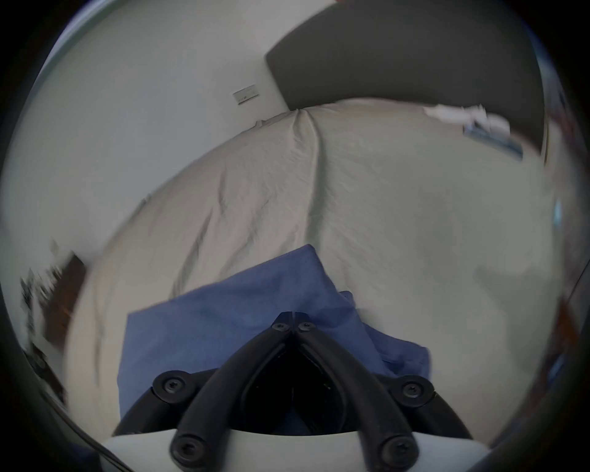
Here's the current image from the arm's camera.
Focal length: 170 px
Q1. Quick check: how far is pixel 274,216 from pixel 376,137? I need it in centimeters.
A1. 25.7 cm

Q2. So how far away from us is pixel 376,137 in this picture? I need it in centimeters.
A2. 28.1 cm

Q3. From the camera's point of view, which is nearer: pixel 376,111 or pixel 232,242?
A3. Pixel 232,242

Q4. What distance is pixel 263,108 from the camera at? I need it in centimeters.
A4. 104.8 cm

